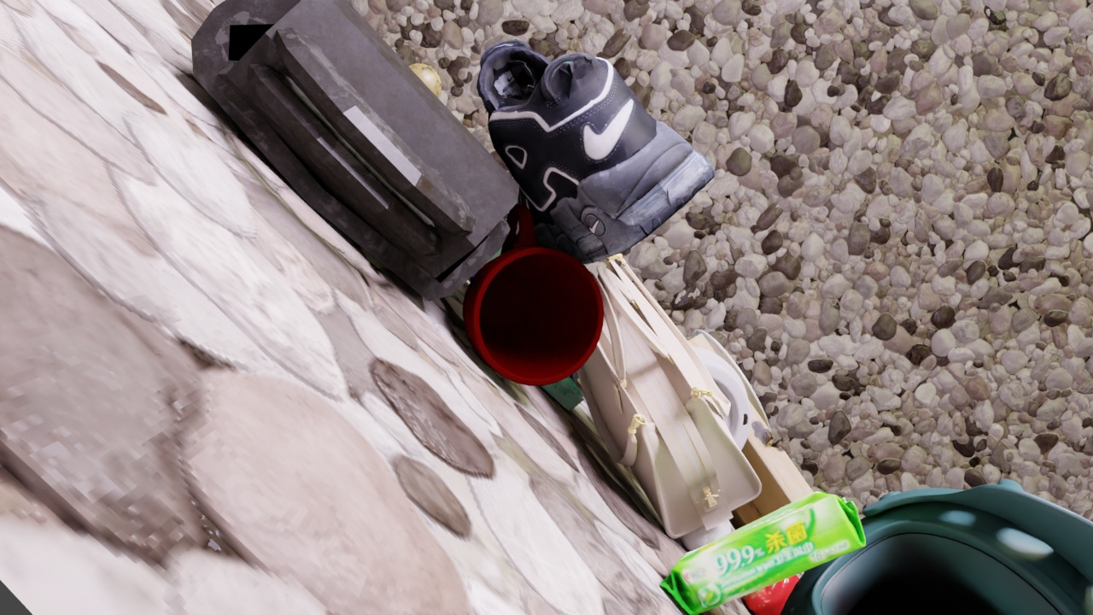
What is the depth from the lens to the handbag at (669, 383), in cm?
58.4
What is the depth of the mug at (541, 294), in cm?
52.4
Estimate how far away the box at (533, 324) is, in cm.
69.7
